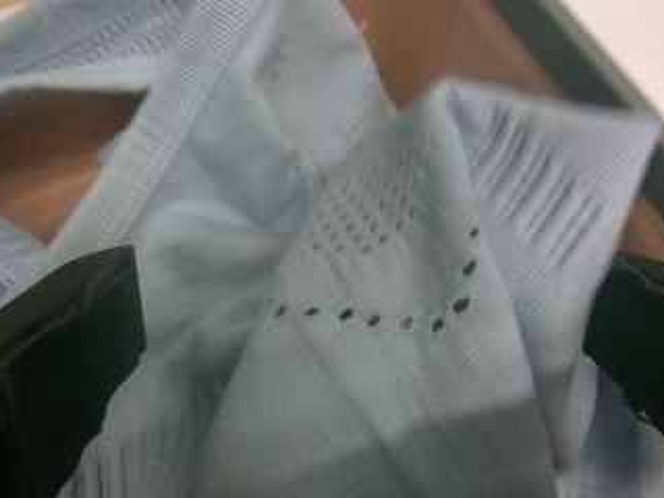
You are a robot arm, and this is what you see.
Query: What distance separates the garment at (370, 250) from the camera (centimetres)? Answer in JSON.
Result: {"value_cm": 9.2}
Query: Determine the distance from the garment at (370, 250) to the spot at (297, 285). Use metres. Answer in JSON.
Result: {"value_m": 0.016}
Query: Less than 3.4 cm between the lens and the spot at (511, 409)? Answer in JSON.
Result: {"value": false}
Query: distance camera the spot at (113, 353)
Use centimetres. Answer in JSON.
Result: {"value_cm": 7.8}
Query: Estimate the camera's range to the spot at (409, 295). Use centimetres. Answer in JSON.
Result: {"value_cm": 8.7}
